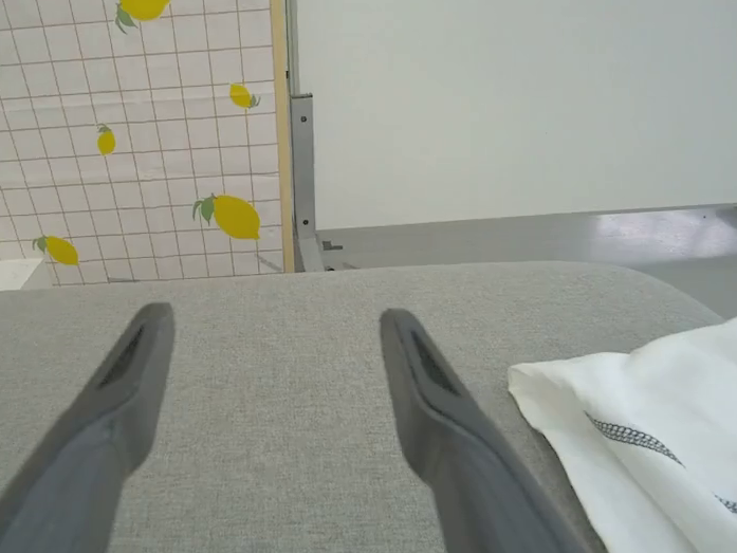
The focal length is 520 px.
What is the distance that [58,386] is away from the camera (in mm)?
285

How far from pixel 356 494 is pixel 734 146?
1256mm

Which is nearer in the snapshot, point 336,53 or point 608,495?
point 608,495

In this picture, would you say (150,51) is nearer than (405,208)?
Yes

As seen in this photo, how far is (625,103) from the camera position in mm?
1104

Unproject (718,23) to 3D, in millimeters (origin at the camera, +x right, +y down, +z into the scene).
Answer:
(627, -460, 1056)

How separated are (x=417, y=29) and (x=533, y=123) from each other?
0.993ft

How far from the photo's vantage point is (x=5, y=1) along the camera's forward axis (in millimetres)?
658

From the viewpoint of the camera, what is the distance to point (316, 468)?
0.839 feet

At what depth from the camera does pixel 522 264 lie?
19.29 inches

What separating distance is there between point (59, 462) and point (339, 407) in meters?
0.236

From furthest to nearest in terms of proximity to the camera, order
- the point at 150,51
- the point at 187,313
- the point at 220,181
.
the point at 220,181 → the point at 150,51 → the point at 187,313

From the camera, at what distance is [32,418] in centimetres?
26.2

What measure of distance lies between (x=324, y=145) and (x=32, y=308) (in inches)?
29.50

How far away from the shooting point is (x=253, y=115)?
2.669 feet

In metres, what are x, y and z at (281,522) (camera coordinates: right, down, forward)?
(-0.038, 0.110, 0.227)

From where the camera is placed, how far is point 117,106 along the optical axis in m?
0.763

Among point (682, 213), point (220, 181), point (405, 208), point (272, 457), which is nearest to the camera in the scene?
point (272, 457)

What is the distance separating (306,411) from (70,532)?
233 millimetres

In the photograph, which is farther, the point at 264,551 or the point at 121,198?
the point at 121,198

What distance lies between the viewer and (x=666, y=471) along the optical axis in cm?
25.6

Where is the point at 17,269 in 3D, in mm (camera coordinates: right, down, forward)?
(-633, -13, 836)

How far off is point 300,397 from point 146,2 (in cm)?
68.1
